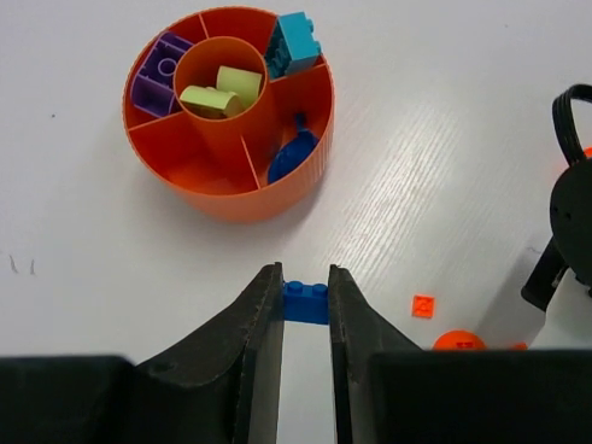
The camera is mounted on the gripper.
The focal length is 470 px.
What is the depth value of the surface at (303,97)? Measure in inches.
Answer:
14.3 inches
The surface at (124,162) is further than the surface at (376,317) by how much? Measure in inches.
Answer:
13.1 inches
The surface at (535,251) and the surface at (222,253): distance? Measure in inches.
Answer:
10.4 inches
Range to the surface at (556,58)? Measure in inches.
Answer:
16.7 inches
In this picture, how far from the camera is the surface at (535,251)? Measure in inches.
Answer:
15.1 inches
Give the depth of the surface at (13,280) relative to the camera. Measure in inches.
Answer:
16.2 inches
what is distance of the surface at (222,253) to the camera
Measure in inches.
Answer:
15.9 inches
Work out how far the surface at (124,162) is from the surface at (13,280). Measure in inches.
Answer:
5.3 inches
